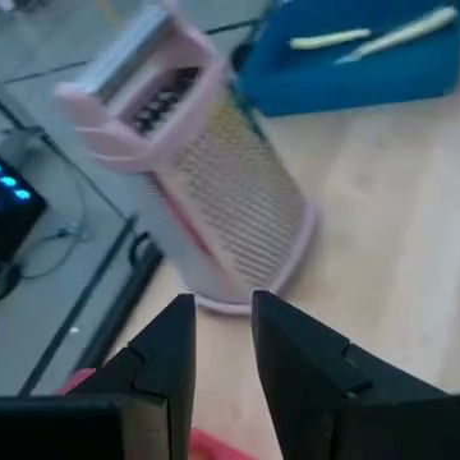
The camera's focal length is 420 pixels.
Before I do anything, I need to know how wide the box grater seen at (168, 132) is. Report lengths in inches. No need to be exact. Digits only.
4

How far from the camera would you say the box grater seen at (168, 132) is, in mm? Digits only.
275

